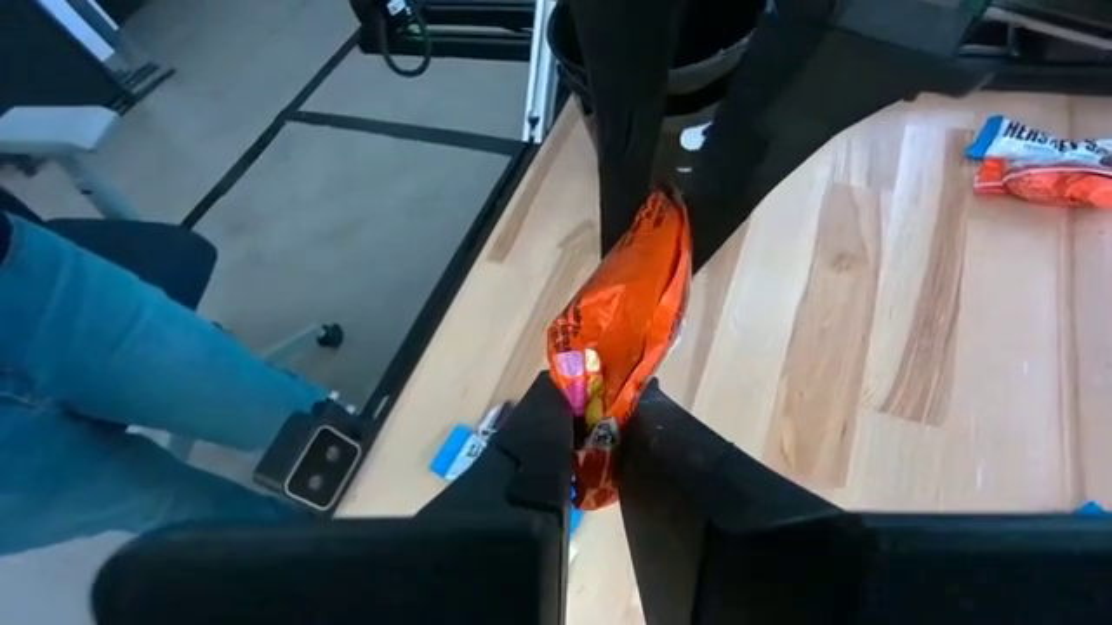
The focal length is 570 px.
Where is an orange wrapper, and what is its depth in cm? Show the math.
Position in the image: (615, 328)
Endpoints: (553, 323), (659, 362)
Apparent span = sqrt((659 - 553)^2 + (362 - 323)^2) = 113 px
Physical span: about 2.0 cm
Depth = focal length * physical span / apparent span = 570 * 2.0 / 113 = 10.1 cm
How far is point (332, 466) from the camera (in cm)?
33.6
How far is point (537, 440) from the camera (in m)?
0.076
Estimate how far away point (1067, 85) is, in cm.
39.2
